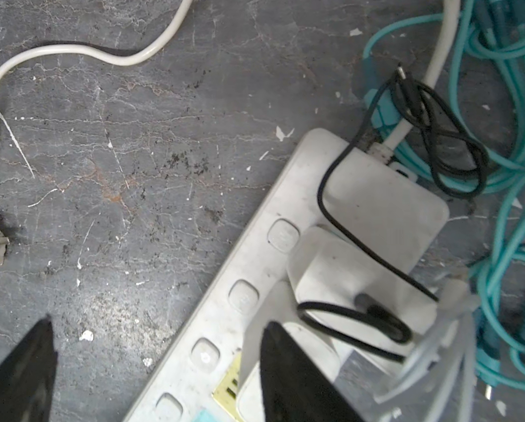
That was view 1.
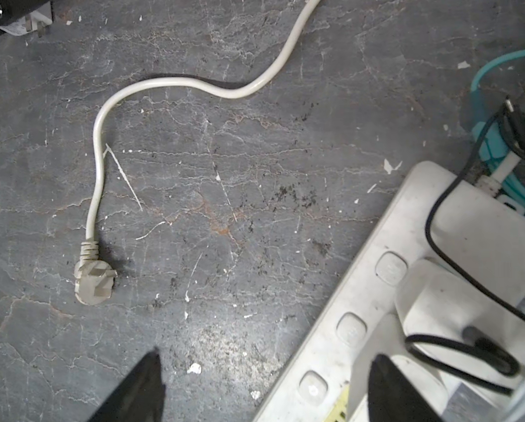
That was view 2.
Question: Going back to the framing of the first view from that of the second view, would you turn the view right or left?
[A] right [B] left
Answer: A

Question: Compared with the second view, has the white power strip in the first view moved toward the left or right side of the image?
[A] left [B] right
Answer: A

